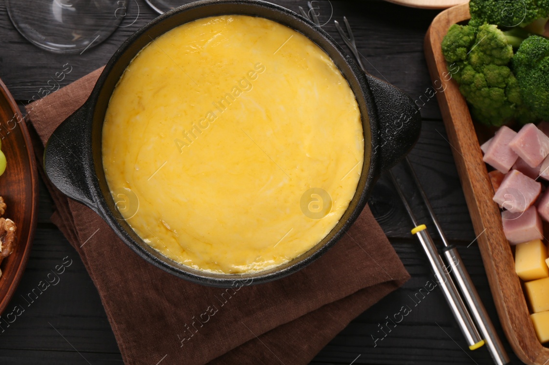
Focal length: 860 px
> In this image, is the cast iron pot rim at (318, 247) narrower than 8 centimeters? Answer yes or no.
No.
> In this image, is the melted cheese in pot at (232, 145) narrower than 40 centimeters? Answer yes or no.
Yes.
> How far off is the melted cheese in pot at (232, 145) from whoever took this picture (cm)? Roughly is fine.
51 centimeters.
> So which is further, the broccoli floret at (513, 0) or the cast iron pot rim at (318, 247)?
the broccoli floret
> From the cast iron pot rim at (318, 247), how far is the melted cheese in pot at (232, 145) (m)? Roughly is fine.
I get 0.08 meters.
